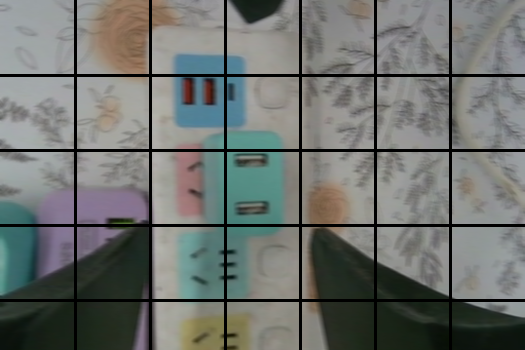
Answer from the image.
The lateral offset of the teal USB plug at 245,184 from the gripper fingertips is 0.006 m to the right.
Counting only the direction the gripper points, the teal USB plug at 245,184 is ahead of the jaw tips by 0.016 m.
